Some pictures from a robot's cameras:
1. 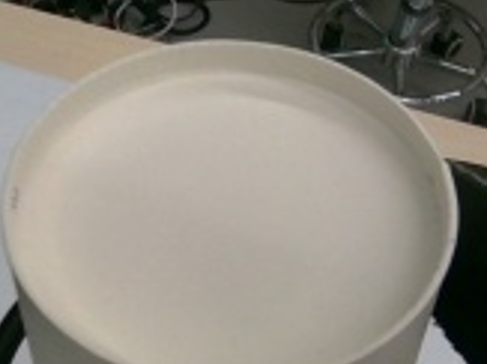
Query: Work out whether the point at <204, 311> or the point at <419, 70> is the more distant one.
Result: point at <419, 70>
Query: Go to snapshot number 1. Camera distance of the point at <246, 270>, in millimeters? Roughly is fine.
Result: 84
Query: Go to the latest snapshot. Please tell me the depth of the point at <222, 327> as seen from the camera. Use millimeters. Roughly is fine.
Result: 79
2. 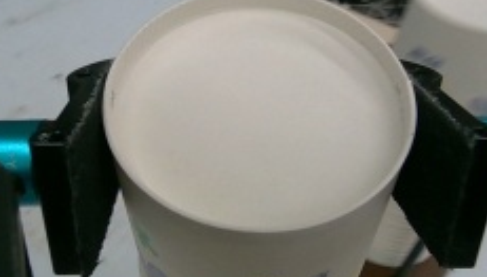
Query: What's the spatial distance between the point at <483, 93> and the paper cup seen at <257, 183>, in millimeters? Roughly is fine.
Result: 159
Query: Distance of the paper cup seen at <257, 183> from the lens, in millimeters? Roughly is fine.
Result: 80
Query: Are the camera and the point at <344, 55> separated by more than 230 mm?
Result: nope
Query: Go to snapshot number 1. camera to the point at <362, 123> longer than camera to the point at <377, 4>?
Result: nope
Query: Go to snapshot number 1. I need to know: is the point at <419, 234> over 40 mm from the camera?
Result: yep
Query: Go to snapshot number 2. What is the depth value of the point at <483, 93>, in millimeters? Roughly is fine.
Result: 201
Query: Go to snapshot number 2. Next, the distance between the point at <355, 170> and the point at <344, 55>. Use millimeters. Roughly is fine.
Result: 27
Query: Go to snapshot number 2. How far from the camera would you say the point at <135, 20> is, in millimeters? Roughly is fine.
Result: 499
